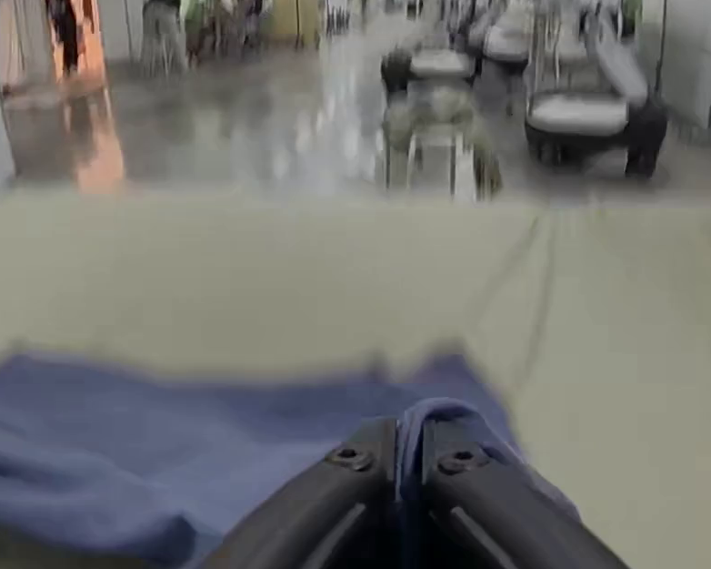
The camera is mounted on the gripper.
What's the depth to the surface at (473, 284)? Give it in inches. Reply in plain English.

From the viewpoint of this photo, the surface at (473, 284) is 28.9 inches away.

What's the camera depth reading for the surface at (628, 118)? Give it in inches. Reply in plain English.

Seen from the camera, the surface at (628, 118) lies at a depth of 83.6 inches.

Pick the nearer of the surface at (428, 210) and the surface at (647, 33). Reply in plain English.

For the surface at (428, 210) versus the surface at (647, 33), closer to the camera is the surface at (428, 210).

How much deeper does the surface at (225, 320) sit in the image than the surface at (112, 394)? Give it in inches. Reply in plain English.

Depth-wise, the surface at (225, 320) exceeds the surface at (112, 394) by 5.5 inches.

